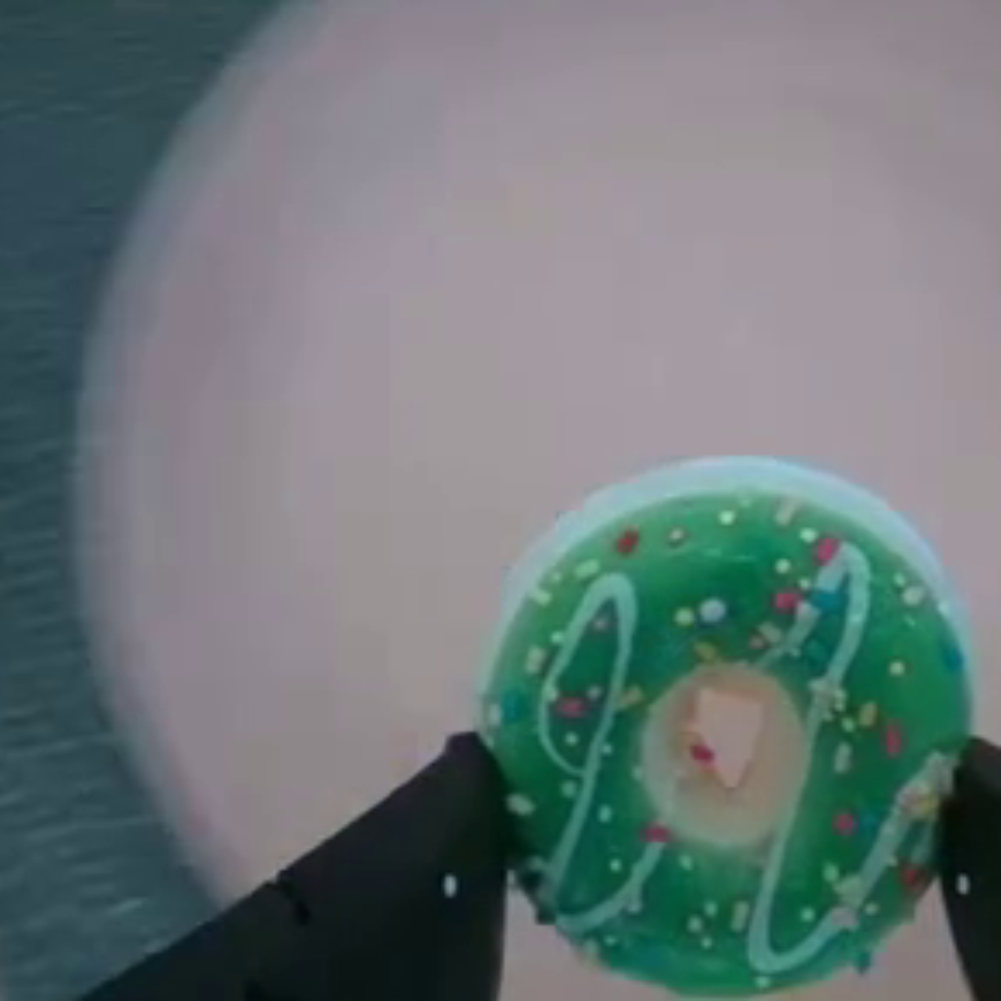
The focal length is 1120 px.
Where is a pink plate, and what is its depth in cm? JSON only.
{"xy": [912, 222], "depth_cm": 17.8}
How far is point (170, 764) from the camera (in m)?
0.173
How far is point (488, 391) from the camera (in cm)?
18.8
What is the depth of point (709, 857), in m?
0.099
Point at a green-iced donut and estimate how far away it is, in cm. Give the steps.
Position in the image: (730, 664)
Edge pixels: (658, 980), (786, 468)
Span in pixels = sqrt((786 - 658)^2 + (980 - 468)^2) = 528 px
Real span ≈ 4.7 cm
Depth = focal length * real span / span in pixels = 1120 * 4.7 / 528 = 10.0 cm
